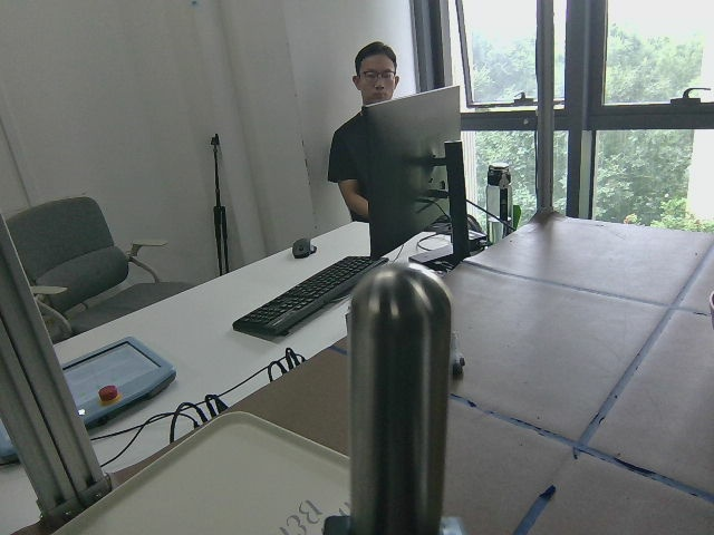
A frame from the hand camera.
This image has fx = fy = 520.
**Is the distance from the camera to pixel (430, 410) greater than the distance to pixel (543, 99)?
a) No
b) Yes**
a

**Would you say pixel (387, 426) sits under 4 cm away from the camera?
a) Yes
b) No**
b

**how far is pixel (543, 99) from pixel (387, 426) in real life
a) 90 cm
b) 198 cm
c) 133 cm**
c

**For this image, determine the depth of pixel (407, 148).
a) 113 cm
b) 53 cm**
a

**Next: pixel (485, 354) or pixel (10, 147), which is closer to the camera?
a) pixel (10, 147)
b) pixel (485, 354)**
b

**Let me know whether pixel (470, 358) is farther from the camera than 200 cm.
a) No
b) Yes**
a

